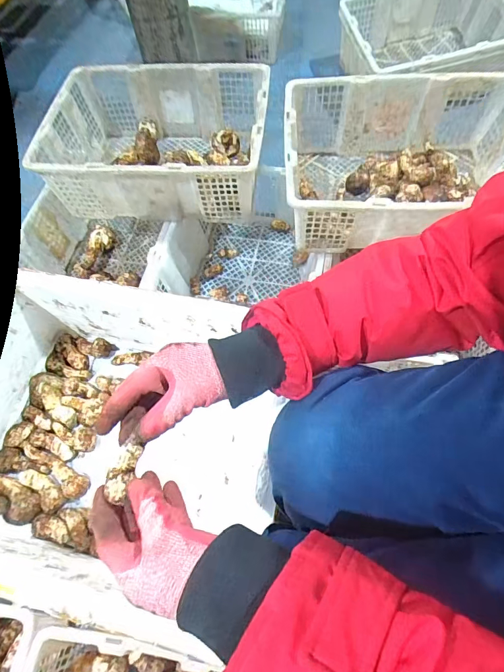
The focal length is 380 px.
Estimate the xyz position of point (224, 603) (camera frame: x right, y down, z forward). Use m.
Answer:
(-0.017, 0.164, 0.232)

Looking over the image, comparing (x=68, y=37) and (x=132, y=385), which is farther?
(x=68, y=37)

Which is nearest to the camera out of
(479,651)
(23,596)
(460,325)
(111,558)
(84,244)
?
(479,651)

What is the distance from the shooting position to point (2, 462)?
68.1 centimetres

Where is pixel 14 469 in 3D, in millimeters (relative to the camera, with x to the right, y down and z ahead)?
(-429, 241, 682)

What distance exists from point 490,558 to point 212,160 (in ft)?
2.75

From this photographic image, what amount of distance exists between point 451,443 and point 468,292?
131mm

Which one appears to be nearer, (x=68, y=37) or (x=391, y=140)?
(x=391, y=140)

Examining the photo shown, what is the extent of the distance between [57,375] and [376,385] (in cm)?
66.2

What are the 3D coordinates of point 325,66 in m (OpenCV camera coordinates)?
(0.254, -0.930, 1.304)

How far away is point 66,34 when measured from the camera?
4.465ft

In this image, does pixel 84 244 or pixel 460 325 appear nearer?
pixel 460 325

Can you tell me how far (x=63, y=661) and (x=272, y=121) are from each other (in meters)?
1.45

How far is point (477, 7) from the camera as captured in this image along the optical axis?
1.16m

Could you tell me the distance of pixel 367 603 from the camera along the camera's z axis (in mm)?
217

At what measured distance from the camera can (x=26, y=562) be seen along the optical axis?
49.9cm

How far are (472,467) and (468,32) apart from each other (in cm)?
145.2

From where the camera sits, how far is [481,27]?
45.77 inches

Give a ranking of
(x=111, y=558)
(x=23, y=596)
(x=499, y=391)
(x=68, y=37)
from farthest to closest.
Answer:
(x=68, y=37) > (x=23, y=596) > (x=499, y=391) > (x=111, y=558)

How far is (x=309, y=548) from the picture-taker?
0.804 feet

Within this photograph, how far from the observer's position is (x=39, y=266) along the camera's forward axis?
0.92 meters

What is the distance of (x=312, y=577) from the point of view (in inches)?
8.91

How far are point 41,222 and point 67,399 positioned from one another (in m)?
0.48
